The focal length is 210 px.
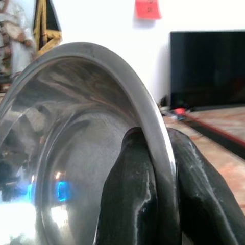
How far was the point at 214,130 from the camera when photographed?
32.61 inches

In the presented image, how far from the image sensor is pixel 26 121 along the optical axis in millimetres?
160

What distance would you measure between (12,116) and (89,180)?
77 mm

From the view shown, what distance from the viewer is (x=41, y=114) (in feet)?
0.516

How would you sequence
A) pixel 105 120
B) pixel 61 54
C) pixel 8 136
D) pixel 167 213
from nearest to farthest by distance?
pixel 167 213, pixel 61 54, pixel 105 120, pixel 8 136

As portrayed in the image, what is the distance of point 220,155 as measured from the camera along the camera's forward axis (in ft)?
1.888

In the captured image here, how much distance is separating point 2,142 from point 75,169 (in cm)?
6.2

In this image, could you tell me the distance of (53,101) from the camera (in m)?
0.150

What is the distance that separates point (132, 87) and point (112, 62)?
16 millimetres

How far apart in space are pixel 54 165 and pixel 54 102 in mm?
50

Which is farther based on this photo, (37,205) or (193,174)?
(37,205)

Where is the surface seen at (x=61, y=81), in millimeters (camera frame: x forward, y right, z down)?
(133, -39, -26)

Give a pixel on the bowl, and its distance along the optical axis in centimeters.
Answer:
[54,153], 16.3 centimeters

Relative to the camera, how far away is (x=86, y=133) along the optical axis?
0.478 ft

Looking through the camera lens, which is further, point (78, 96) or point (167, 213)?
point (78, 96)

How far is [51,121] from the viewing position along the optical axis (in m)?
0.159

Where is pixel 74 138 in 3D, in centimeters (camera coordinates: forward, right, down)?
(15.4, -3.6, 1.2)

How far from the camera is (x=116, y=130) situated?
12.7cm
